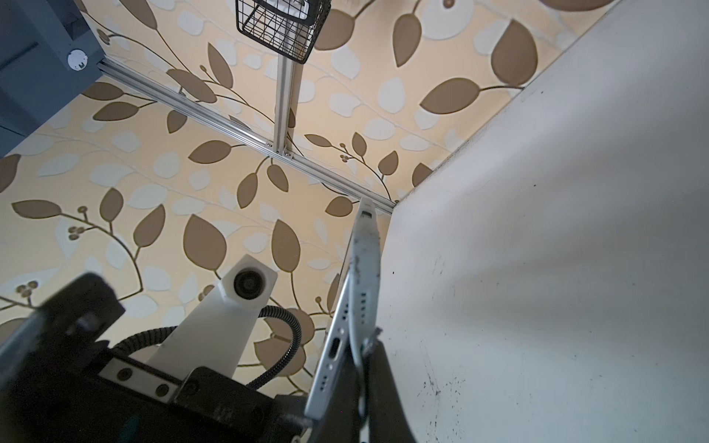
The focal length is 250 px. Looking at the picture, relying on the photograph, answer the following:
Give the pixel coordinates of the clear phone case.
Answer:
(366,260)

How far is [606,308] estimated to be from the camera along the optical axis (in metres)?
0.201

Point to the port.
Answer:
(337,345)

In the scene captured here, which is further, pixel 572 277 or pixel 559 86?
pixel 559 86

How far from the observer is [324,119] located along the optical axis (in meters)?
0.657

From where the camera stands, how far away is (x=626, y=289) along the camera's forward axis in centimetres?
19.3

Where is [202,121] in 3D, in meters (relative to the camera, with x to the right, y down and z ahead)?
(-0.503, -0.275, 0.776)

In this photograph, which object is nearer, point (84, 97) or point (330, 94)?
point (330, 94)

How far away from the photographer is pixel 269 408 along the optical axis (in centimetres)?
16.6

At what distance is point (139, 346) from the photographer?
0.160 metres

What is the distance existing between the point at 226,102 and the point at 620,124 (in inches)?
32.87

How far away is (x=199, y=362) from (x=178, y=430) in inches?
1.34

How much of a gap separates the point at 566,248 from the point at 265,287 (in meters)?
0.291

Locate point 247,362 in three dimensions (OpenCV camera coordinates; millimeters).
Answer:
(-286, 341, 614)

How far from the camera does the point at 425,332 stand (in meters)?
0.407

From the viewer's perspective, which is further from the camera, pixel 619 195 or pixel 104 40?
pixel 104 40

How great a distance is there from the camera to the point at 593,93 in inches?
11.43

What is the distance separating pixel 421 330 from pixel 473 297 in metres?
0.123

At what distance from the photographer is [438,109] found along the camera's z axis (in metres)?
0.538
